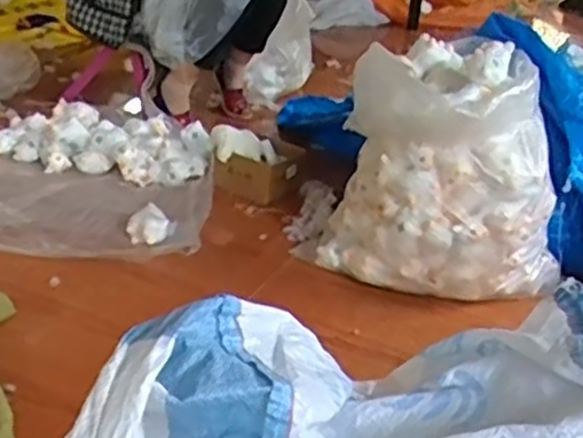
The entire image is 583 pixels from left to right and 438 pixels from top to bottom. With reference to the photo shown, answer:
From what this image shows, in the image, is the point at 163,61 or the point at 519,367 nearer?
the point at 519,367

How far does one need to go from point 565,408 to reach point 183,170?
1.17 metres

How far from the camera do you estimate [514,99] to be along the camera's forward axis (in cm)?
132.9

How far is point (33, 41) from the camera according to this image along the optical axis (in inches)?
103.30

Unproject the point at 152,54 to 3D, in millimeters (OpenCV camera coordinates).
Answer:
(-350, -416, 1949)

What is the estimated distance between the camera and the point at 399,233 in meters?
1.42

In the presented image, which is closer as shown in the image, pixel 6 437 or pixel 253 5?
pixel 6 437

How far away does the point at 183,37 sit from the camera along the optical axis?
1885 mm

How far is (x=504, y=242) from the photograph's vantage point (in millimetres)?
1402

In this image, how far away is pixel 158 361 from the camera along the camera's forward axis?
2.292 feet

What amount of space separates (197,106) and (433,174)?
115.0 centimetres

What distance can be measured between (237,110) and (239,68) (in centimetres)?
12.5

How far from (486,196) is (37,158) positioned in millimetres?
1069

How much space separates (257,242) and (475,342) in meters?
0.75

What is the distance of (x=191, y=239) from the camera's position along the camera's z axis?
155.4 centimetres

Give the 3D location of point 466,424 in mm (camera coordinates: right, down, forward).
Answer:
(203, 238, 881)

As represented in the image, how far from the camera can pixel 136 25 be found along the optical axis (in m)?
1.95

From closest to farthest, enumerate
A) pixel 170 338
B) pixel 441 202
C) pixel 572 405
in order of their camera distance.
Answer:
1. pixel 170 338
2. pixel 572 405
3. pixel 441 202

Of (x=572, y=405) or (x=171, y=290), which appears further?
(x=171, y=290)

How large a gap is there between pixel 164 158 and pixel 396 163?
26.03 inches

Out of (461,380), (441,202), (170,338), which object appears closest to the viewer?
(170,338)

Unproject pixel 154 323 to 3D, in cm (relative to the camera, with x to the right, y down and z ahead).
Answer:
(-13.2, 10.1, 74.3)

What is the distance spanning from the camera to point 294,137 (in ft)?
7.14
